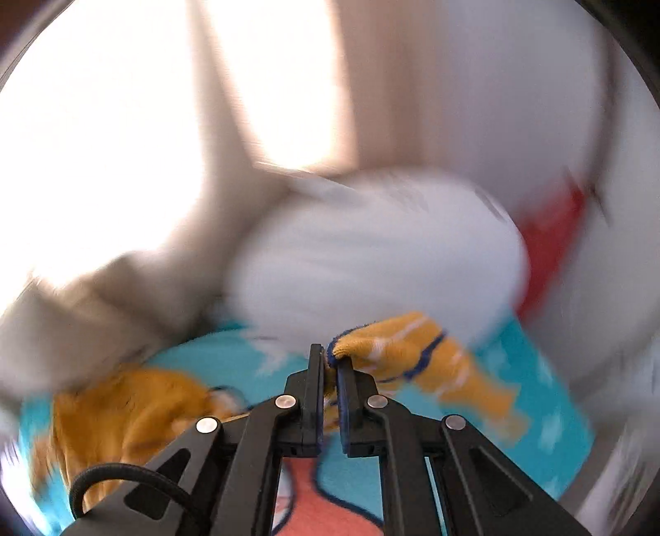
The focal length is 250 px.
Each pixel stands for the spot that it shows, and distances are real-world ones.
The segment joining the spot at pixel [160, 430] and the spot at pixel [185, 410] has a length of 0.06 meters.
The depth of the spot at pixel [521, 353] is 0.35 meters.
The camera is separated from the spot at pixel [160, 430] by 0.25 meters.
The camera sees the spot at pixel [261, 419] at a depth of 0.06 meters.
